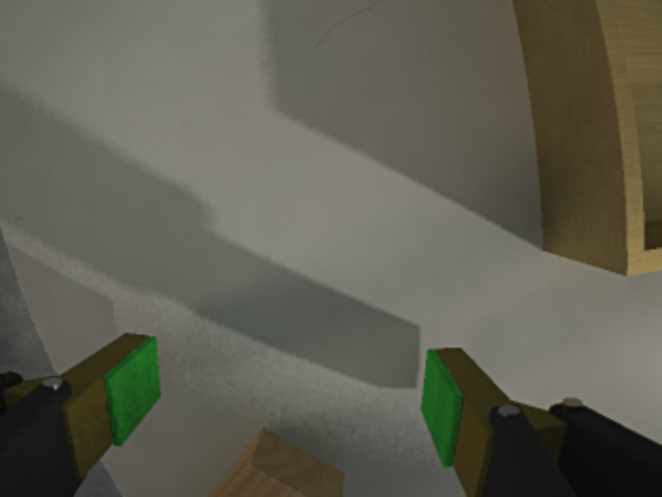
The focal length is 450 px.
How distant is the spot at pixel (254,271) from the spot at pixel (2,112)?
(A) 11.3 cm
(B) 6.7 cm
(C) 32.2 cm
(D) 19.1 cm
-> A
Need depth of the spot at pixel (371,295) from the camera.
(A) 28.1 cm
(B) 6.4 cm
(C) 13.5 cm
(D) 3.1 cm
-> C
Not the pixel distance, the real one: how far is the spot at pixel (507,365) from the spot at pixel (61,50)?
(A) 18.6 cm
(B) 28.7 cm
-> A
